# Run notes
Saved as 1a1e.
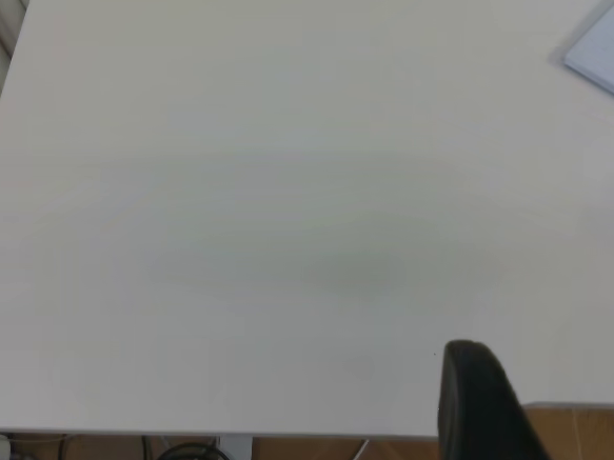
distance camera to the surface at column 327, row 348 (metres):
0.466
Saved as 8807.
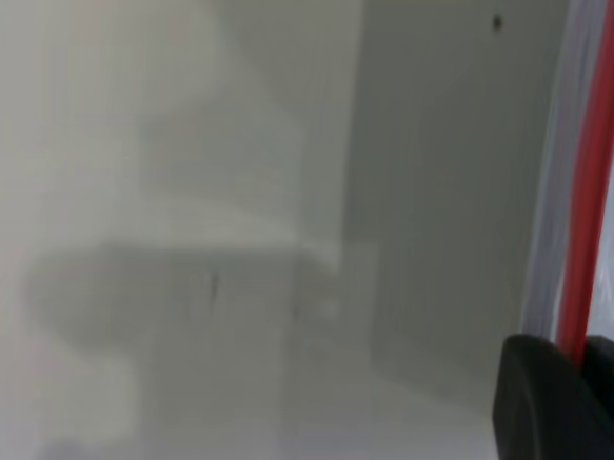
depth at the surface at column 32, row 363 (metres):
0.201
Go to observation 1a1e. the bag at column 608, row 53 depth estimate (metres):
0.580
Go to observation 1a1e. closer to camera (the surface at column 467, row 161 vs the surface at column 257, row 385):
surface at column 257, row 385
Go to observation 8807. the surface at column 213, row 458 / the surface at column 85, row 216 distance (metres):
0.088
